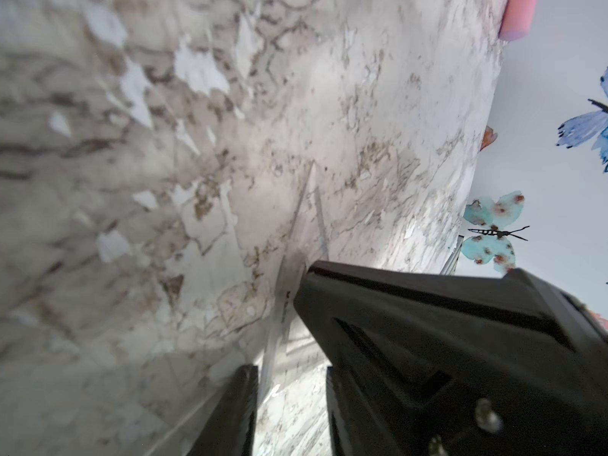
how far away is the surface at (555, 58) from the camera in this shot
Give it in centimeters. Round it. Digits only.
38
I'd like to know the distance between the surface at (404, 152) and the surface at (450, 332). Give it in centimeters. Round it. Digits only.
13
Which of the surface at (150, 307) and the surface at (404, 123) is at the greater distance from the camera?
surface at (404, 123)
What's the range from the camera to the surface at (404, 152)? Give it in centimeters. Round it. Digits only.
18
In this image, which is closer: the surface at (328, 433) or the surface at (170, 179)?
surface at (170, 179)
What's the straight distance from the surface at (328, 433) over to the surface at (404, 123)? Give it in centimeters. Round it. Digits only.
21
